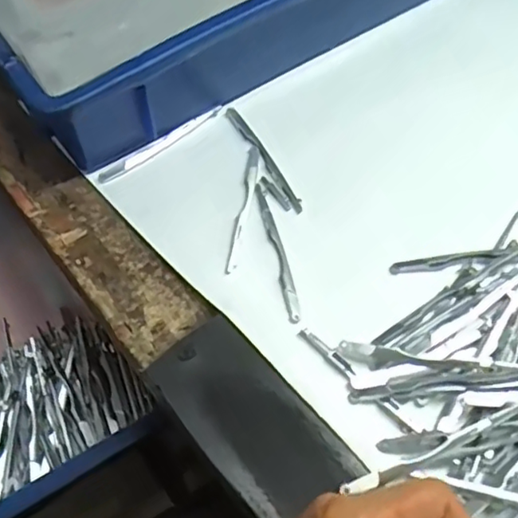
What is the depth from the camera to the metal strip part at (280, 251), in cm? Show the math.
Edge pixels: (258, 183), (297, 324)
True size across the line of sight ≈ 9.0 cm
Apparent size = √((297 - 258)² + (324 - 183)²) = 146 px
Focal length ≈ 610 px
Depth = focal length × true size / apparent size = 610 × 9.0 / 146 = 37.6 cm
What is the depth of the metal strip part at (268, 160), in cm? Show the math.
Edge pixels: (229, 108), (302, 210)
True size across the line of sight ≈ 8.5 cm
Apparent size = √((302 - 229)² + (210 - 108)²) = 125 px
Depth = focal length × true size / apparent size = 610 × 8.5 / 125 = 41.5 cm
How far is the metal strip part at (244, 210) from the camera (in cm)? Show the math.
Edge pixels: (256, 147), (230, 273)
True size across the line of sight ≈ 8.3 cm
Apparent size = √((256 - 230)² + (273 - 147)²) = 129 px
Depth = focal length × true size / apparent size = 610 × 8.3 / 129 = 39.2 cm
